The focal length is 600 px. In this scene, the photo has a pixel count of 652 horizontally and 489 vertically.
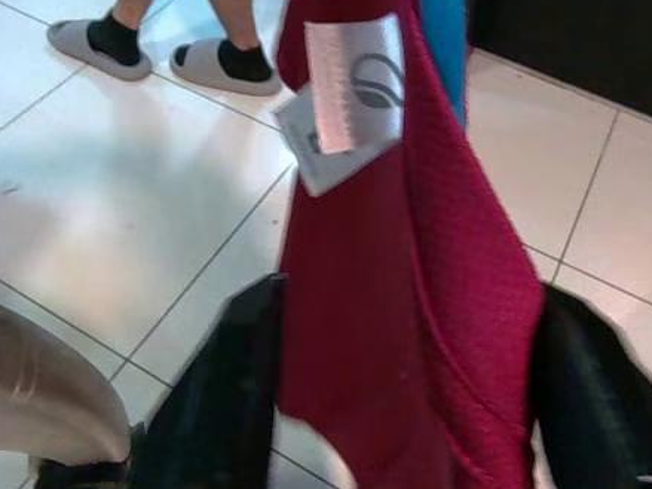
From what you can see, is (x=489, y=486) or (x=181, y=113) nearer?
(x=489, y=486)

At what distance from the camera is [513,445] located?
84mm

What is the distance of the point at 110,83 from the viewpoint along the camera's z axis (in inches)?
50.44

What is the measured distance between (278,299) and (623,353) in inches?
1.88

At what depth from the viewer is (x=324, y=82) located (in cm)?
13.5

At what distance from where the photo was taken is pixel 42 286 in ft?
3.346

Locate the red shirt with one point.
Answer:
(410, 311)

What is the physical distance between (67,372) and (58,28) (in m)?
1.133

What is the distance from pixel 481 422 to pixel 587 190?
3.851 feet

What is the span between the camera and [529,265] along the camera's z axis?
0.267 feet

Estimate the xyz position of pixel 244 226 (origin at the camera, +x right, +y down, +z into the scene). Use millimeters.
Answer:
(-146, -33, 1089)

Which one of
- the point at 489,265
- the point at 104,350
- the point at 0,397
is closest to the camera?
the point at 489,265

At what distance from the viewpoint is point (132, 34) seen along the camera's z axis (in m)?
1.280

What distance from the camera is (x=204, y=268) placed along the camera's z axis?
104.4cm

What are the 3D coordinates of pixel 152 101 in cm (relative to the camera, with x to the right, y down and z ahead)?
(-36.0, -29.7, 125.2)

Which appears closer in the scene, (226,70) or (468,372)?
(468,372)

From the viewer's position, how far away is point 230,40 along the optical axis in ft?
4.030

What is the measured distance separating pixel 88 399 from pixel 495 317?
0.450 m
